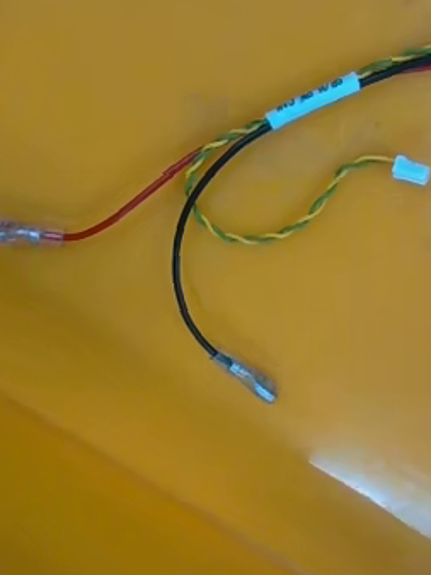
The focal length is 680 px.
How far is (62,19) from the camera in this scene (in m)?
0.165

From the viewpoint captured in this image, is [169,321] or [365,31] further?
[169,321]

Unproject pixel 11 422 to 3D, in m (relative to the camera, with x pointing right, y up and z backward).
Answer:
(-0.063, -0.042, -0.210)

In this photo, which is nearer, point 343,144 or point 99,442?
point 343,144

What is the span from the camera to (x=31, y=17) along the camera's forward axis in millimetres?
166

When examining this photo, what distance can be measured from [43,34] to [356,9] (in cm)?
7.7

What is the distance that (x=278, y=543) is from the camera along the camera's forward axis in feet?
0.733

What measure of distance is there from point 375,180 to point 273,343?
55 millimetres

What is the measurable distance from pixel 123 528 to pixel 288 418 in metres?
0.060

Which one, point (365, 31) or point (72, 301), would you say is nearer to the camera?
point (365, 31)

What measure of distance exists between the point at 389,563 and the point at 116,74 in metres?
0.175

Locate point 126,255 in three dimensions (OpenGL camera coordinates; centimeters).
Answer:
(-2.5, 0.9, -18.8)

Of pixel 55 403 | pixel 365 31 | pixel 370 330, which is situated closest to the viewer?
pixel 365 31

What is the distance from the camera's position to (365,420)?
20.0 cm

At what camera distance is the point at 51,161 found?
180 mm

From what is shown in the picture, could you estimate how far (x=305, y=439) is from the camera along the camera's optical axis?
0.674 ft

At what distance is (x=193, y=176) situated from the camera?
0.579 ft

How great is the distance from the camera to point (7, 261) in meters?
0.194

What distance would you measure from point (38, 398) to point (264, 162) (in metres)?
0.103

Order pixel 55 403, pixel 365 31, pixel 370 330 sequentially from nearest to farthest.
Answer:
pixel 365 31 < pixel 370 330 < pixel 55 403

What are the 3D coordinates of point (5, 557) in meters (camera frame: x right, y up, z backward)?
(-0.055, -0.071, -0.180)

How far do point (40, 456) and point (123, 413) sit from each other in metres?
0.028

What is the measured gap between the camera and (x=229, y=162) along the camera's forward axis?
17.4cm
